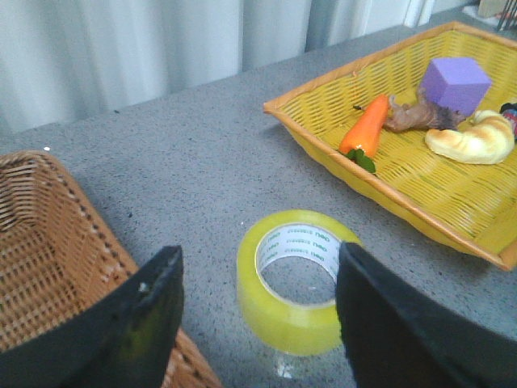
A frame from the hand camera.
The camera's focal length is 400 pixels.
[INFO] approach-axis distance from the fingertips to the orange carrot at (363, 137) (mm): 335
[INFO] the tape at (296, 329) sideways distance from gripper (mm): right by 29
[INFO] end effector tip to the brown wicker basket at (63, 260) distance (mm): 281
[INFO] lateral gap from the fingertips to the yellow basket at (462, 205) (mm): right by 222
